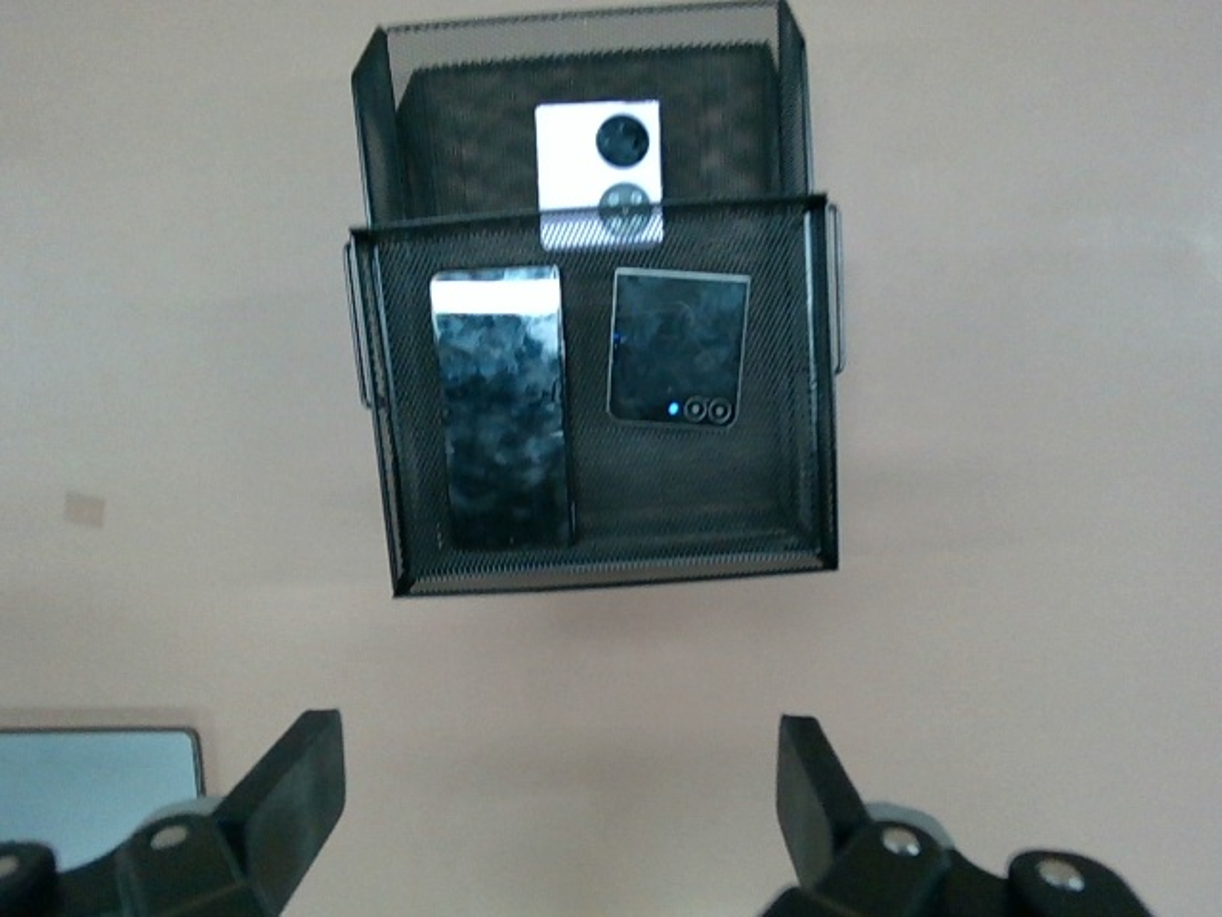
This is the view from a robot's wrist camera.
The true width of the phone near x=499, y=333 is 6.9 cm.
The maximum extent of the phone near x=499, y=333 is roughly 15.8 cm.
